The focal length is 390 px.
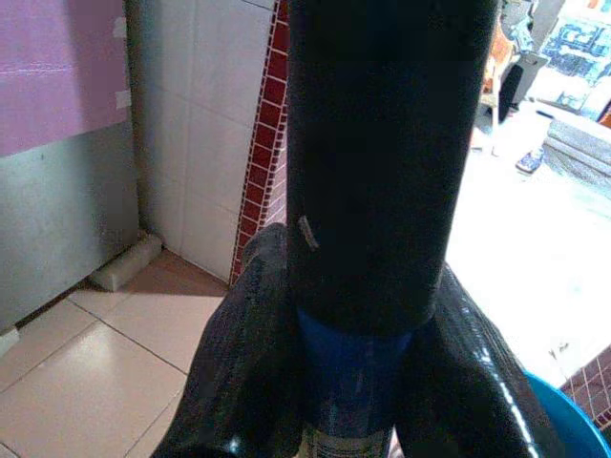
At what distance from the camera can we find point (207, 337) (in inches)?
2.37

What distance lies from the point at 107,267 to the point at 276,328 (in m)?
1.075

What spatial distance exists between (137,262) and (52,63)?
0.565m

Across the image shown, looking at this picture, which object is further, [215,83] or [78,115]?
[215,83]

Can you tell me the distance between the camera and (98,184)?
87.1cm

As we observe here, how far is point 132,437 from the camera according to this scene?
78.2cm

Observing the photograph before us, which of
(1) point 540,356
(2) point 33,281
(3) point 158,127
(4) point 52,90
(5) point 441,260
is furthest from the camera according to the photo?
(1) point 540,356

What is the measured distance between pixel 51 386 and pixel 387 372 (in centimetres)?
99.7

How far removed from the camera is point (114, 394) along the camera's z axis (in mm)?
833

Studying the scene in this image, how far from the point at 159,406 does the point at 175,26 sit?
0.832 m

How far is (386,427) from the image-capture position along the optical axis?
0.070 metres

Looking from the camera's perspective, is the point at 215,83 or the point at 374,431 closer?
the point at 374,431

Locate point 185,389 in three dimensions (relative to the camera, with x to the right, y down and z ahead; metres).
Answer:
(-0.018, 0.024, 0.055)

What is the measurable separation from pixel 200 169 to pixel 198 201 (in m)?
0.099

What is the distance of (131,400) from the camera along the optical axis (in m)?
0.832

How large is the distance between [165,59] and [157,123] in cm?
16.8

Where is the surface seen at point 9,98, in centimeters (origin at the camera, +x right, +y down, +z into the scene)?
(-48.7, -20.4, 62.2)

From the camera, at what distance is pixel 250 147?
0.882m

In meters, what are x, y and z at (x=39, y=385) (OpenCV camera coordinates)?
(-0.574, 0.341, 0.816)

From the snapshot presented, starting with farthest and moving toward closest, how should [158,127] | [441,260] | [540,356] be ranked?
[540,356] → [158,127] → [441,260]

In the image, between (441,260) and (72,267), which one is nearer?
(441,260)

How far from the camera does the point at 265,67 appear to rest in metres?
0.778

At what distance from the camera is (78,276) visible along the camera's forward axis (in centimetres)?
92.2
